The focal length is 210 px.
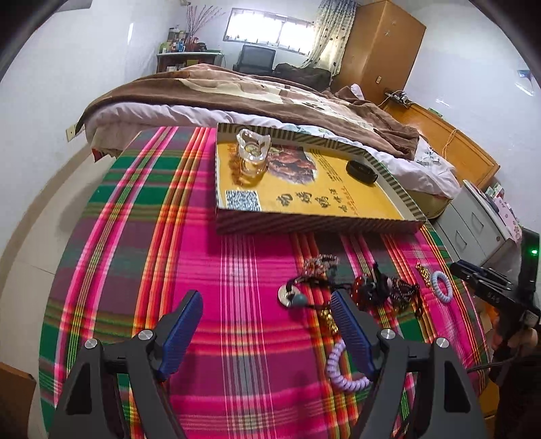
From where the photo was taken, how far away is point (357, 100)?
1518 mm

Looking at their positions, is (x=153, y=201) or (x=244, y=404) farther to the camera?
(x=153, y=201)

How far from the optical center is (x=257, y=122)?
595mm

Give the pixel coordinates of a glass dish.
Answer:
(252, 152)

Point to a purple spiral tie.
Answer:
[345,371]

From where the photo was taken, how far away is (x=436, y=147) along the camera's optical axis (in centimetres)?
114.7

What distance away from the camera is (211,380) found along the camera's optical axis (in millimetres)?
115

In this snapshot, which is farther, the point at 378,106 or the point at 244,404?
the point at 378,106

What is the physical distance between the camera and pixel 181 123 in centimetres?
54.5

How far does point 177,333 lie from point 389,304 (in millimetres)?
208

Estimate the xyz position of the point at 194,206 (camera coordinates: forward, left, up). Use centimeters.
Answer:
(21.9, 8.2, 3.3)

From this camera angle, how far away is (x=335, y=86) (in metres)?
2.033

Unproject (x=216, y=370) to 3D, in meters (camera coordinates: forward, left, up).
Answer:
(0.121, 0.036, -0.094)

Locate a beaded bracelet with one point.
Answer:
(320, 263)

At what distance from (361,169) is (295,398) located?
40.0 centimetres

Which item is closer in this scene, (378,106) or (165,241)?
(165,241)

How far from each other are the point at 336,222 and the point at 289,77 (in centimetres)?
242.1

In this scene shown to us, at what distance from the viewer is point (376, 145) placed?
2.647ft

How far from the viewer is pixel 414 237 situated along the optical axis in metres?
0.289

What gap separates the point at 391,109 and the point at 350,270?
2311 millimetres

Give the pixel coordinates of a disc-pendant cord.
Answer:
[287, 294]

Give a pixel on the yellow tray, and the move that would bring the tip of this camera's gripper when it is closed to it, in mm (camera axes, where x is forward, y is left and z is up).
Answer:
(304, 225), offset (82, -38, 46)
